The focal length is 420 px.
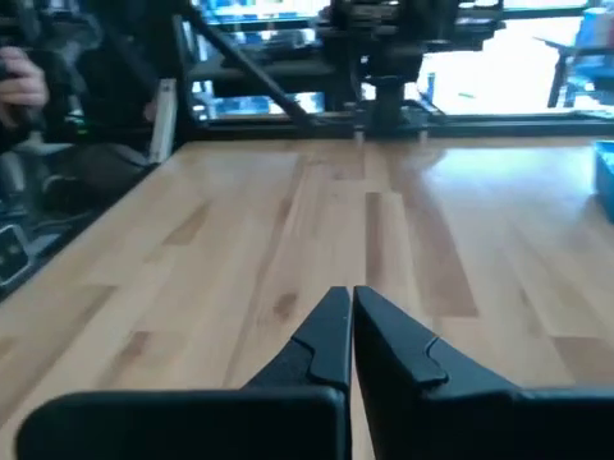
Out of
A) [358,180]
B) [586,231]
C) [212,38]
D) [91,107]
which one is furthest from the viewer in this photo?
[91,107]

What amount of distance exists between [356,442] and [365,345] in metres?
0.18

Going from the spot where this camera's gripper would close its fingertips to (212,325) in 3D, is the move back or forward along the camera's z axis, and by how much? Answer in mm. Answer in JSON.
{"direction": "forward", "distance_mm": 217}

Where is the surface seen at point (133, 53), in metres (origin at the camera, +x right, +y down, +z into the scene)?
(-0.294, -0.301, 0.709)

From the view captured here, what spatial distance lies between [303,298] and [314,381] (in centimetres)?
29.2

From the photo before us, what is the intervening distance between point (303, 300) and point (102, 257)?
0.721 feet

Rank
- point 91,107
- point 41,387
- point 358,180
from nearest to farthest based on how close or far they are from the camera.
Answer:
point 41,387, point 358,180, point 91,107

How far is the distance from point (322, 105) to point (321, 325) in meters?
1.03

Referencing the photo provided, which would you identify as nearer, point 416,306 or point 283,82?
point 416,306

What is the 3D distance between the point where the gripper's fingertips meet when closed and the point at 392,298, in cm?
24.3

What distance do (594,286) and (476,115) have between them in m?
0.48

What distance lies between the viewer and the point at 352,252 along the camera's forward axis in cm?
40.7

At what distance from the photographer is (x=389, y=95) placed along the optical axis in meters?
0.69

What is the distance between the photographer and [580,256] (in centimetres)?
37.7

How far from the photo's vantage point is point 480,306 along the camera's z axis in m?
0.33

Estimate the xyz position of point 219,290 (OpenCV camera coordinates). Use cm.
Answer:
(-7.6, 5.3, 36.5)

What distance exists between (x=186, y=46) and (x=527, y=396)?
756mm

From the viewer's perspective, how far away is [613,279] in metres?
0.34

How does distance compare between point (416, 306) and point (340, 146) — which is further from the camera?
point (340, 146)

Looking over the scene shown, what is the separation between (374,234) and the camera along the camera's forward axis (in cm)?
43.4

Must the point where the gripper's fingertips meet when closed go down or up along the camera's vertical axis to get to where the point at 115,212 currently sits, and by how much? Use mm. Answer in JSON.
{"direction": "up", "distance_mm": 40}

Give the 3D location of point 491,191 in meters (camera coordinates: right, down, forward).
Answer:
(0.230, -0.048, 0.507)

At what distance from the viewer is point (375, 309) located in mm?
88

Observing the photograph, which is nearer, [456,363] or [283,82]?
[456,363]

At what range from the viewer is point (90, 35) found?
28.22 inches

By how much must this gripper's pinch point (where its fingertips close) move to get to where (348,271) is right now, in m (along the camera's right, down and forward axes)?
(0.025, 0.019, 0.270)

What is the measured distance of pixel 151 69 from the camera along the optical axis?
2.329 feet
